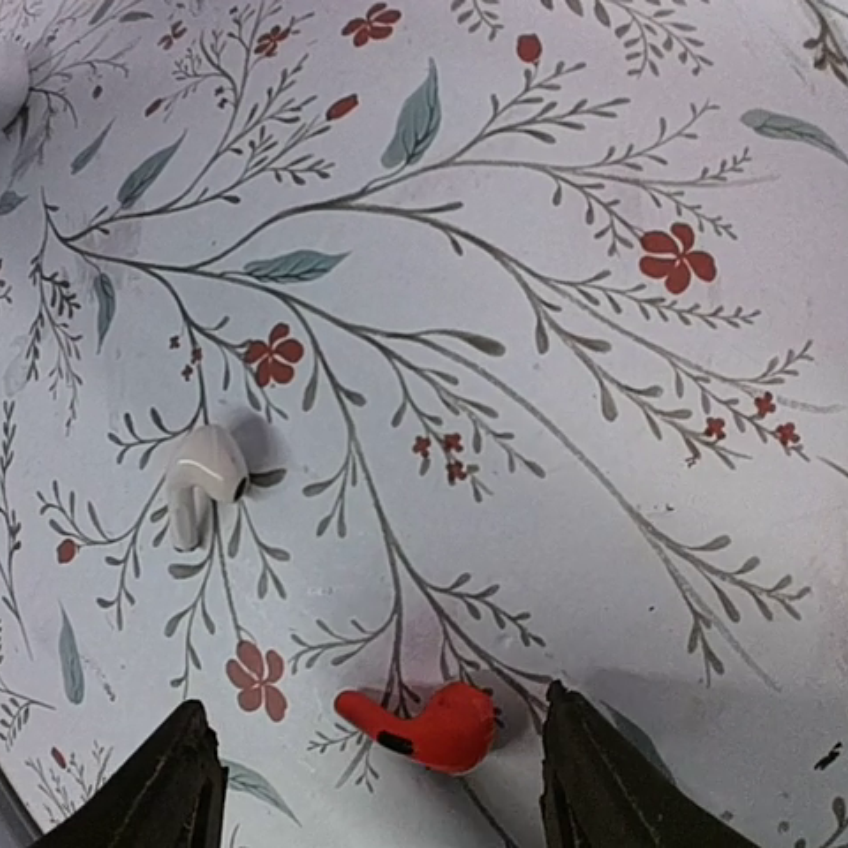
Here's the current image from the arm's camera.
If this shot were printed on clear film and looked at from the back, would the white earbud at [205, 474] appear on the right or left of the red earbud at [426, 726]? Right.
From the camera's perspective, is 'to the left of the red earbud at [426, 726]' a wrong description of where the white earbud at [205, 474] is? No.
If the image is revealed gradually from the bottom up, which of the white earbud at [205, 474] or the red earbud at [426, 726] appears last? The white earbud.
